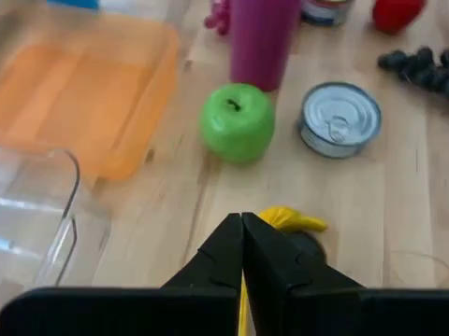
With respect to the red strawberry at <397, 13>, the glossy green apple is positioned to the left in the frame.
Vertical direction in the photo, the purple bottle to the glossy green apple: down.
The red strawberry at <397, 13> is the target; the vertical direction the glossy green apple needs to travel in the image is up.
